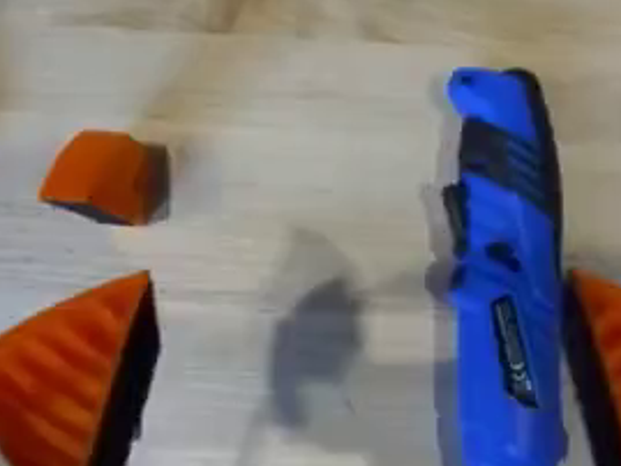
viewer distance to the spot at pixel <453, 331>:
16 inches
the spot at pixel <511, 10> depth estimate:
17 inches
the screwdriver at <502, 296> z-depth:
15 inches
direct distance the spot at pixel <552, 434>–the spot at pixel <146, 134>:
10 inches
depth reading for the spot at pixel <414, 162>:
17 inches
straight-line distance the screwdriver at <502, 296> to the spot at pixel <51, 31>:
10 inches
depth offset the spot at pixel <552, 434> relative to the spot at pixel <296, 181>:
-2 inches
